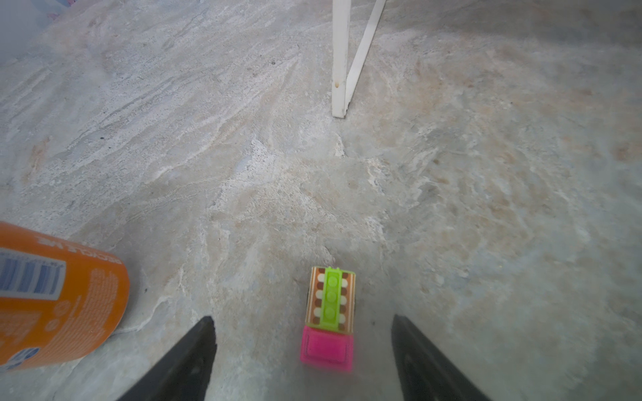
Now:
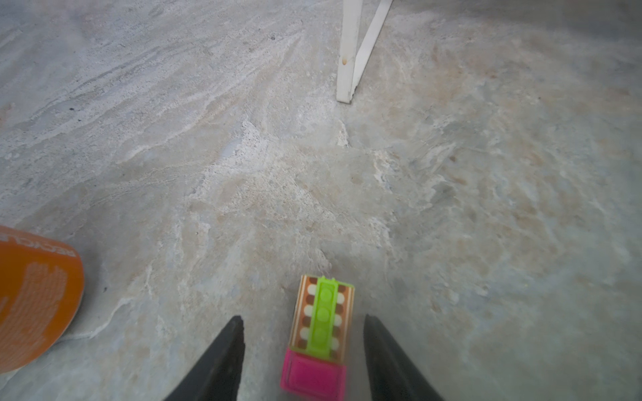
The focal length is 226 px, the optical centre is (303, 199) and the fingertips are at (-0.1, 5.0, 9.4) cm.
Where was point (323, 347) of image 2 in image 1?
[333, 321]
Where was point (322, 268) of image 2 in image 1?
[327, 262]
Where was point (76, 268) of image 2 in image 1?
[123, 273]
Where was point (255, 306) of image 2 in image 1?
[272, 297]
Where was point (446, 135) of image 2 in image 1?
[430, 141]
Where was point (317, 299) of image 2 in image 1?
[326, 285]
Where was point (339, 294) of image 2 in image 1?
[343, 279]
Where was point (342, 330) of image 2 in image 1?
[347, 308]
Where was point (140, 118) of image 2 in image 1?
[162, 142]
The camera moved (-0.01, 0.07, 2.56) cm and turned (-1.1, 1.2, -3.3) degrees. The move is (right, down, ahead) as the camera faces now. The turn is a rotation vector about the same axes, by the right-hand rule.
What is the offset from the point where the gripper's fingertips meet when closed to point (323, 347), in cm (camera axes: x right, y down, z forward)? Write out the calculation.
Match in image 1: (333, 321)
Lens distortion: small
With the camera's turn undone = (333, 321) rotated by (1.1, -1.2, 3.3) degrees = (321, 317)
Shift in y = 317 - 347 = -30 px
Pixels from centre = 317 - 199 = 118 px
Depth = (focal length * move down - pixels from centre * move ahead) / shift = (226 * 0.07 - 118 * 2.56) / (-30) = (15.82 - 302.08) / (-30) = -286.26 / (-30) = 9.5 cm
Right of the camera: about 0.8 cm
Down from the camera: about 5.8 cm
Offset = (right, down, depth) - fingertips = (0.8, 5.8, 9.5) - (-0.1, 5.0, 9.4) = (0.9, 0.8, 0.1) cm
Would closing now pinch that exact spot? yes
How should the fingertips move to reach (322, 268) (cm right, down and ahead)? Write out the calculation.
Match in image 1: (327, 262)
Lens distortion: small
With the camera's turn undone = (327, 262) rotated by (1.1, -1.2, 3.3) degrees = (319, 258)
Shift in y = 258 - 268 = -10 px
Pixels from centre = 258 - 199 = 59 px
Depth = (focal length * move down - pixels from centre * move ahead) / shift = (226 * 0.07 - 59 * 2.56) / (-10) = (15.82 - 151.04) / (-10) = -135.22 / (-10) = 13.5 cm
Right of the camera: about 1.1 cm
Down from the camera: about 3.8 cm
Offset = (right, down, depth) - fingertips = (1.1, 3.8, 13.5) - (-0.1, 5.0, 9.4) = (1.2, -1.2, 4.1) cm
Would closing now pinch that exact spot? no
